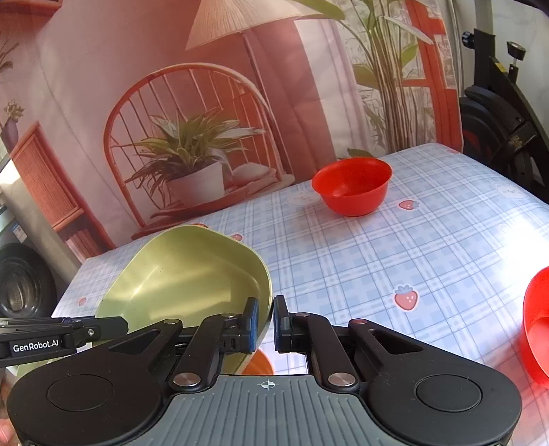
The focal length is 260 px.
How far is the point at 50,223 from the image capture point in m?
0.605

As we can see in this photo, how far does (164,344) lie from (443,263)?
286mm

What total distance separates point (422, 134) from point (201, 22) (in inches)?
22.71

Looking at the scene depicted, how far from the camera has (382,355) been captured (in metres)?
0.063

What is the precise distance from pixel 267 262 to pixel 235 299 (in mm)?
180

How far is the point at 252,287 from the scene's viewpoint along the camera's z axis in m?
0.167

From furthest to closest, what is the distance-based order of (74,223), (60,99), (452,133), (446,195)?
(74,223) → (452,133) → (60,99) → (446,195)

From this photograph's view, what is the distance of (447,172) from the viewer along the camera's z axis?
374mm

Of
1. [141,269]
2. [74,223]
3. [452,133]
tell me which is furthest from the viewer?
[74,223]

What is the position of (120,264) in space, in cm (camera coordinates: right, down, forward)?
(-33.3, 8.6, 49.2)

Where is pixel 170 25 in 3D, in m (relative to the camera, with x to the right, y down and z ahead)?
(-0.210, -0.418, 0.399)

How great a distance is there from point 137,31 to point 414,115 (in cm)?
66.6

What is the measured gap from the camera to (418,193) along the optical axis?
1.179ft

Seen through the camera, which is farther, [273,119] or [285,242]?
[273,119]

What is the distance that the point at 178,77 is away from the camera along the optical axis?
469 mm

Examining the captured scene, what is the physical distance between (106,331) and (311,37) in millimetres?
595

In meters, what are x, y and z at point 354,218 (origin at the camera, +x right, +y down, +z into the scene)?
(0.114, -0.008, 0.365)

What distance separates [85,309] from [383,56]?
2.727ft

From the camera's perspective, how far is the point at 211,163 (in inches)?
23.19

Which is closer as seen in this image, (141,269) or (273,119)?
(141,269)

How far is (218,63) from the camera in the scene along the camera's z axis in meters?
0.466

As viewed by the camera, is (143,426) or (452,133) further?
(452,133)

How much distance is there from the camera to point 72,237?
63.9 centimetres
